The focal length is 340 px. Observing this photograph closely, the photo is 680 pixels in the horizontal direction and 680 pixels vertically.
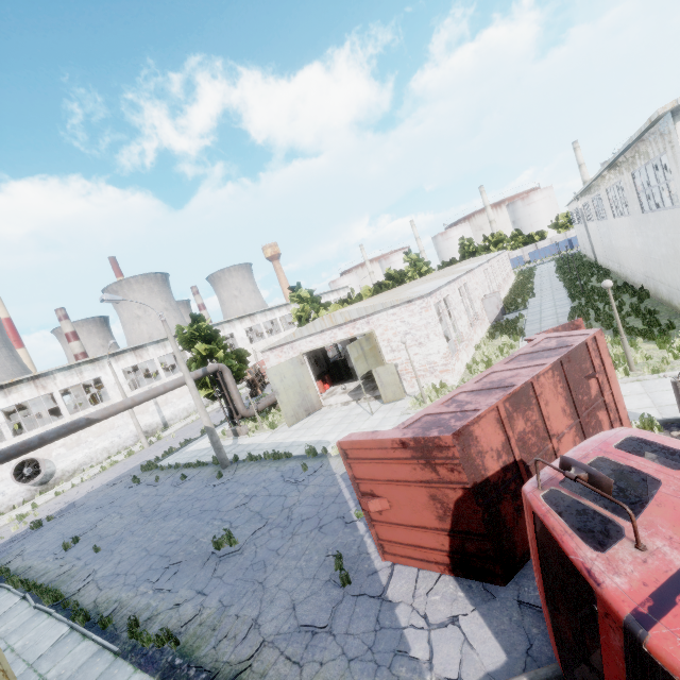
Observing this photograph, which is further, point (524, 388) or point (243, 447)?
point (243, 447)

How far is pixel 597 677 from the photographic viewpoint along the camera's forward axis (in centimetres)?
430

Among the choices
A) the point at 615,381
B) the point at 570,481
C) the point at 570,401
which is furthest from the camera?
the point at 615,381

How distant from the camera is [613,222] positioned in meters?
23.9

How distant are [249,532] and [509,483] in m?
8.60

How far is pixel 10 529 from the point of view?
72.6ft

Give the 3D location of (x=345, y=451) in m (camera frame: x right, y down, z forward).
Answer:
(0.13, 2.49, 7.62)

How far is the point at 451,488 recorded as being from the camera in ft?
20.7

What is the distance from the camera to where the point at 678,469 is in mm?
7445

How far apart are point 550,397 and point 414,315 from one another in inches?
428

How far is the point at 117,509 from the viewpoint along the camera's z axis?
60.4 feet

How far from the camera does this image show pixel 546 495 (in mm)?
4238

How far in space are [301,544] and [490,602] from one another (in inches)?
213

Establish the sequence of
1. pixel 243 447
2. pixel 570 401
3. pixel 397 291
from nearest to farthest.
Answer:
pixel 570 401, pixel 243 447, pixel 397 291

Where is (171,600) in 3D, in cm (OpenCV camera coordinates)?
(-467, 723, 943)

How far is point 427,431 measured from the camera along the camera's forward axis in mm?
6402

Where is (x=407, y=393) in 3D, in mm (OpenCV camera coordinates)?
(3826, 3043, 19281)

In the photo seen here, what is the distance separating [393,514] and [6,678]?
375 inches

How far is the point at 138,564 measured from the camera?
12.0m

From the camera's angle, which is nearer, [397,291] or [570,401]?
[570,401]

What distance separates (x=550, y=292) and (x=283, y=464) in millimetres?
30358

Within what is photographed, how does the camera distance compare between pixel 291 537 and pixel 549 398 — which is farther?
pixel 291 537

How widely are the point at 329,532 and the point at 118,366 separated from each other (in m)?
35.3
